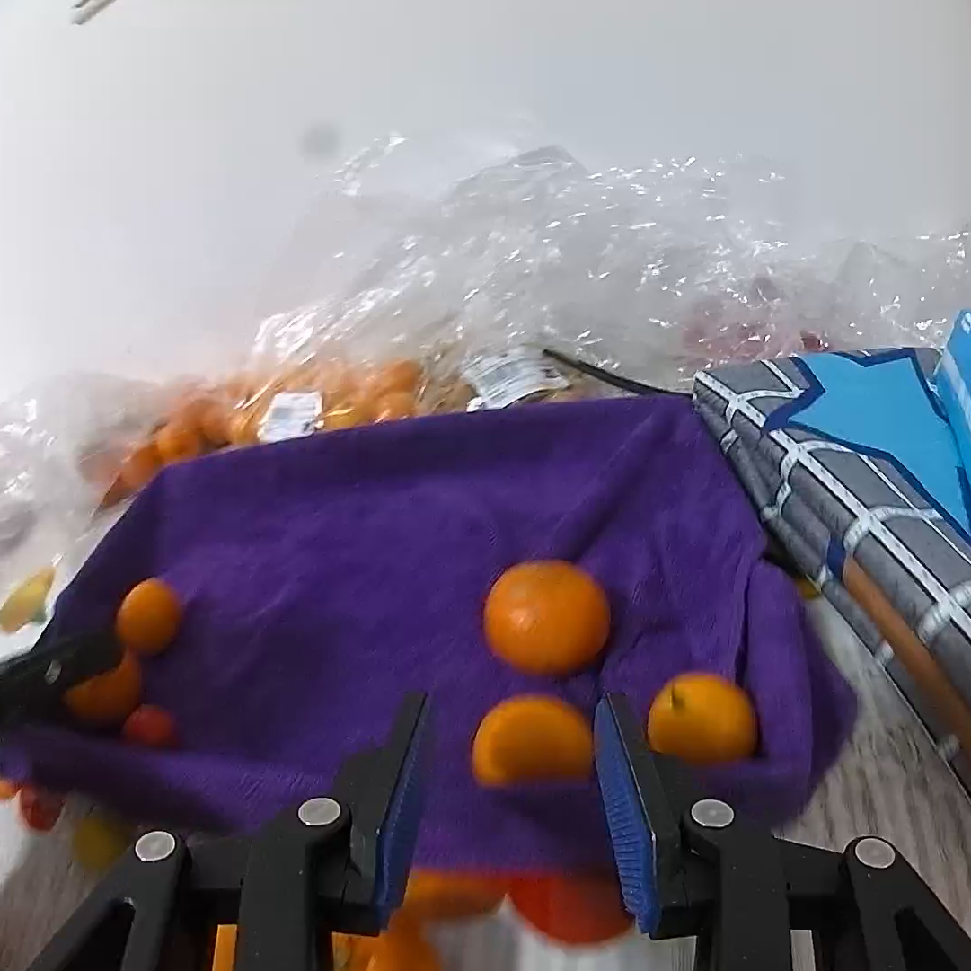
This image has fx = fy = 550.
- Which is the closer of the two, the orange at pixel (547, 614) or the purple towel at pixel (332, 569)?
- the orange
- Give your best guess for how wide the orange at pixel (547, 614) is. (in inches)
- 1.7 in
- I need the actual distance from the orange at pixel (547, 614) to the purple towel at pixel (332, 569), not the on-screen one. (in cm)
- 12.6 cm
